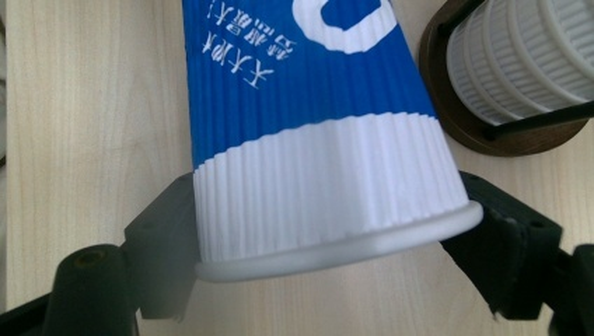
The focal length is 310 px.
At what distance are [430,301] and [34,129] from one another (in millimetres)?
245

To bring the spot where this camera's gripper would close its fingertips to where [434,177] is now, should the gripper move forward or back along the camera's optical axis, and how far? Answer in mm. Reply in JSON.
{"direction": "back", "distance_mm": 57}

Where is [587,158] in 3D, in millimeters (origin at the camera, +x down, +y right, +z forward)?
(-5, 181, 188)

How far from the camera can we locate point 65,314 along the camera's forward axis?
0.154ft

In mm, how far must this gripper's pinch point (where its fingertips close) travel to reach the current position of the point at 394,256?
92

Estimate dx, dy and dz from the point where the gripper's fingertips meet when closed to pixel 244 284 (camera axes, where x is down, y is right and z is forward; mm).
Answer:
(59, -38, 57)

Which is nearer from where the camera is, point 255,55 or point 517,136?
point 255,55

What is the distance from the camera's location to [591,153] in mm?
188

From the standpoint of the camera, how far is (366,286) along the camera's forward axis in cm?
17.4

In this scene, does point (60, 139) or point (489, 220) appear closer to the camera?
point (489, 220)

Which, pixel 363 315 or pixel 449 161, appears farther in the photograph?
pixel 363 315

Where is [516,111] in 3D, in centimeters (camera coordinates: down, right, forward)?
(-2.8, 10.8, 14.9)

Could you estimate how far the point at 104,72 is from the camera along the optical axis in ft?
0.56

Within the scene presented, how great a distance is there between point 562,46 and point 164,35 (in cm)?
18.8

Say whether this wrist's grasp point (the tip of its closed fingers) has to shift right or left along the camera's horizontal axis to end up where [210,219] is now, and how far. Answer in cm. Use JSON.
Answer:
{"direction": "left", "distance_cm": 2.4}

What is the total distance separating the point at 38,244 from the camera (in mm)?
164

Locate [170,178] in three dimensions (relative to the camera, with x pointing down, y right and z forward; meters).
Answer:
(0.006, -0.071, 0.170)

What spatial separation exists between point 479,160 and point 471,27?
0.252 feet

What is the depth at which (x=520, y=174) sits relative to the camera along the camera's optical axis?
184 mm

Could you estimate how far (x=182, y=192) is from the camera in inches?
2.91

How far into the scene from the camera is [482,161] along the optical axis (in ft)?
0.60

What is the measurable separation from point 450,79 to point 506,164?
0.213 feet

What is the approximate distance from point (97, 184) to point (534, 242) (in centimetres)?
19.1

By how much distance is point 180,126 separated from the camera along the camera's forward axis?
17.2 cm

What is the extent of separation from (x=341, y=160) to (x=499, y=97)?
0.460 ft
